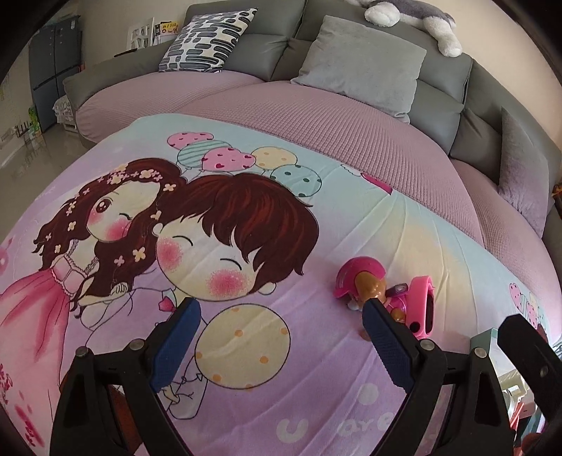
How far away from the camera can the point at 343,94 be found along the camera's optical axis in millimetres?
537

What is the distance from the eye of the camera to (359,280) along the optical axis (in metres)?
0.14

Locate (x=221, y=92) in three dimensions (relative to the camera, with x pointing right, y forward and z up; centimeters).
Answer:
(-15.4, 45.5, 39.5)

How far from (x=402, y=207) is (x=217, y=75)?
78.1 centimetres

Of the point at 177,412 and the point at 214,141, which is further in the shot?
the point at 214,141

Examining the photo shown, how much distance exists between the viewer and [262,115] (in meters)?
0.37

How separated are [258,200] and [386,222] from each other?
14.1 cm

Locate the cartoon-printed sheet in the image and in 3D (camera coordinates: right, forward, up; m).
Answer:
[246,175], at (-0.036, 0.225, 0.071)

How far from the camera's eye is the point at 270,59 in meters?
0.67

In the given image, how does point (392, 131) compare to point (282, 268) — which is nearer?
point (282, 268)

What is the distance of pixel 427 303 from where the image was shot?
0.16 metres

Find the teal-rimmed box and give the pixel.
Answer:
[481,340]

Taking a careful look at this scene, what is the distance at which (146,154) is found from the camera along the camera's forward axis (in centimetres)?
22.7

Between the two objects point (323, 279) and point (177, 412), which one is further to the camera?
point (323, 279)

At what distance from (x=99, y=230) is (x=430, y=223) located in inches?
15.36

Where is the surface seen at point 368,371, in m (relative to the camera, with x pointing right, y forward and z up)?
(0.066, 0.130, -0.097)

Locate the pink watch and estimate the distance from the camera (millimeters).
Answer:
[422,305], 126 millimeters

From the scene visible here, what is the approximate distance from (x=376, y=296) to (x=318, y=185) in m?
0.15

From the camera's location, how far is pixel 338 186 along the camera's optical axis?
244 millimetres

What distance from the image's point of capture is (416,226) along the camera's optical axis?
0.23 meters
